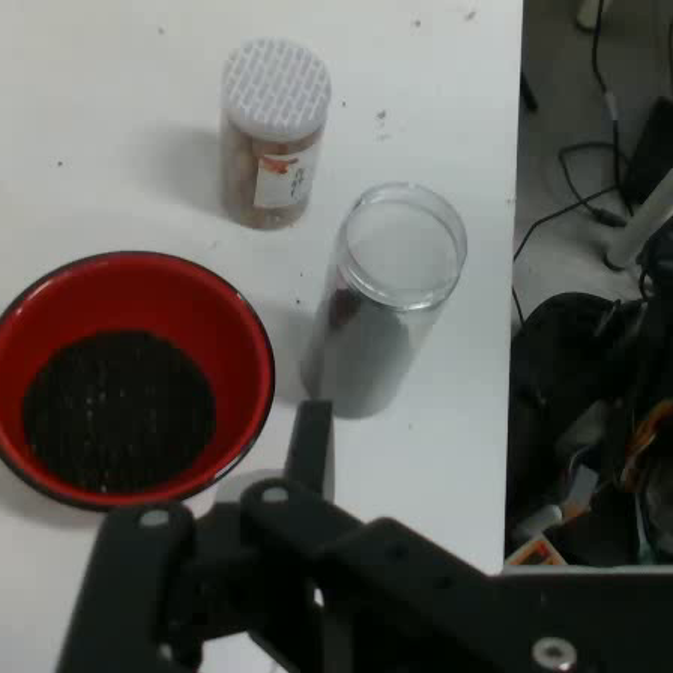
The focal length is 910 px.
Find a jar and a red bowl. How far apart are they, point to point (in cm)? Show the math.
Jar: pixel (275, 90), depth ≈ 53.1 cm
Red bowl: pixel (162, 295), depth ≈ 55.3 cm
Offset in the image plane ≈ 13.8 cm
Depth offset = 55.3 − 53.1 = 2.2 cm
Straight-line distance = √(offset in the image plane² + depth offset²) = √(13.8² + 2.2²) = 14.0 cm
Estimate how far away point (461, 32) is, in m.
0.735
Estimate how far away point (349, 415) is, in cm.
57.6
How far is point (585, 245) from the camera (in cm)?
135.3
